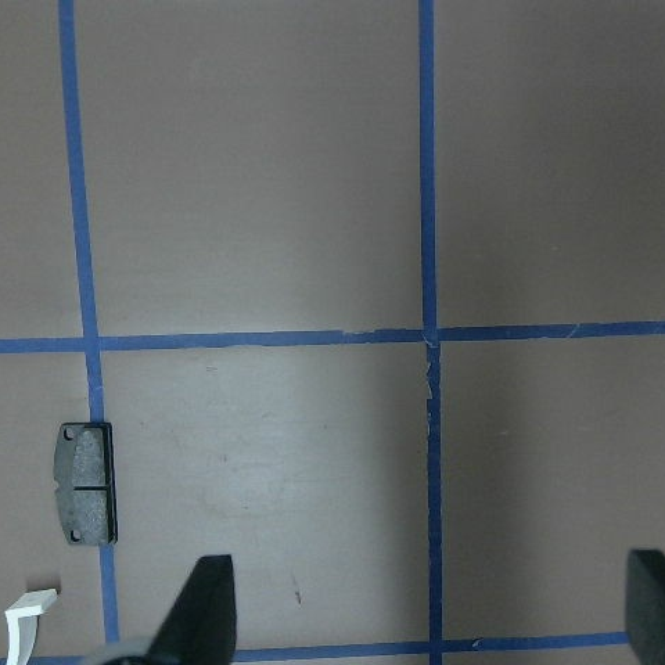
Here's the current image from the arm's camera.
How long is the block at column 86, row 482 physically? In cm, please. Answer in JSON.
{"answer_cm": 9.0}

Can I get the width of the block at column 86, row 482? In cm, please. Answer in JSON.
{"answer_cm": 4.3}

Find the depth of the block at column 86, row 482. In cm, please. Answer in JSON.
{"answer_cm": 45.5}

